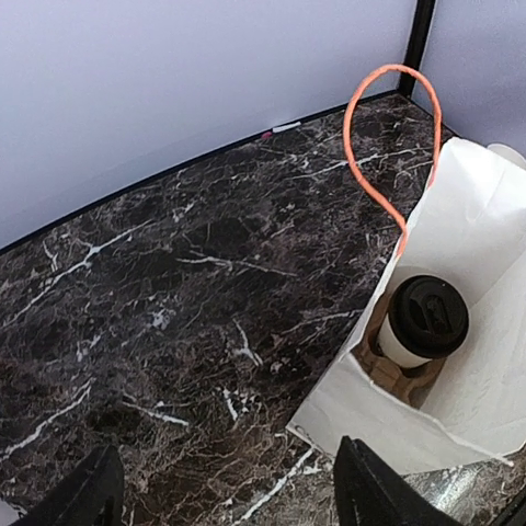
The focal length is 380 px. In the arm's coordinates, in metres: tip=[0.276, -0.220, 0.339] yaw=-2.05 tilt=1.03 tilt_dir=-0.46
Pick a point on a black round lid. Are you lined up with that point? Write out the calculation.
Black round lid: at (429, 312)
Where the gripper would land if lowered vertically: (238, 487)
Error right in the image ≈ 0.189 m
Error up in the image ≈ 0.138 m
Image right, in the arm's axes = (cos(yaw), sin(yaw)) = (cos(-2.05), sin(-2.05)) = (-0.461, -0.887)
Image up, in the arm's axes = (-sin(yaw), cos(yaw)) = (0.887, -0.461)
Move = error right × image right + error up × image up = 0.189 × (-0.461, -0.887) + 0.138 × (0.887, -0.461) = (0.035, -0.231) m
Goal = tip + move = (0.276, -0.220) + (0.035, -0.231) = (0.311, -0.451) m
Distance to move = √(0.035² + (-0.231)²) = 0.234 m
Lined up (within 0.02 m)? 0.234 ≥ 0.02, so no
